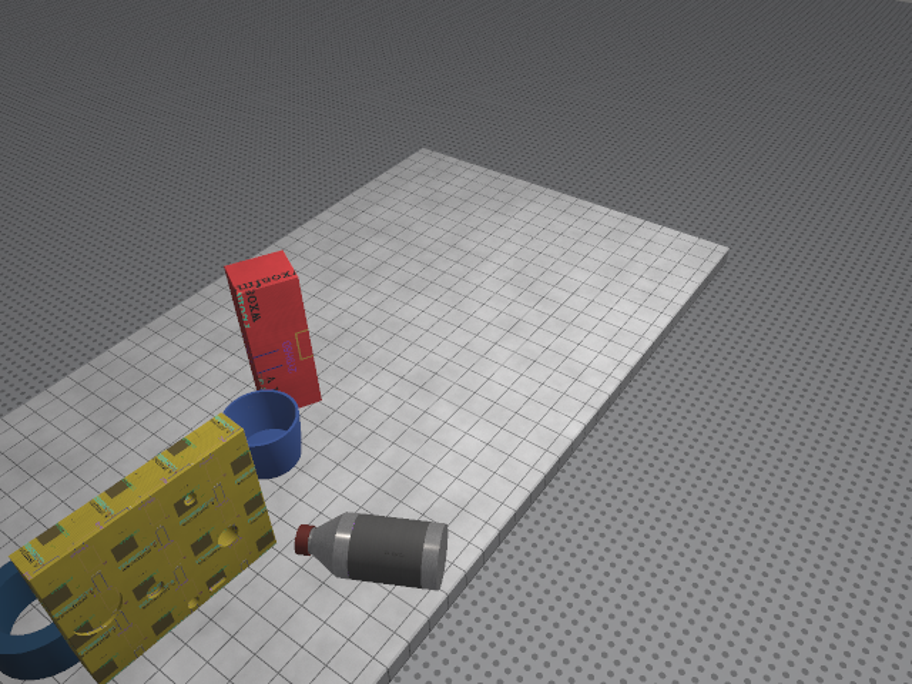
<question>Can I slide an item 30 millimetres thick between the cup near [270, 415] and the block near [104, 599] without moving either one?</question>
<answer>Yes</answer>
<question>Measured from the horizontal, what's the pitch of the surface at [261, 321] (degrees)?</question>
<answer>90</answer>
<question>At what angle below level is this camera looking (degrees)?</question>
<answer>41</answer>
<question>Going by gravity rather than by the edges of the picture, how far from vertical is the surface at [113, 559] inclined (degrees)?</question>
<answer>0</answer>
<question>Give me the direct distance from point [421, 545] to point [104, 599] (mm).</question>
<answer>279</answer>
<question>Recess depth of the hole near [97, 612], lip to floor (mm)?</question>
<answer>4</answer>
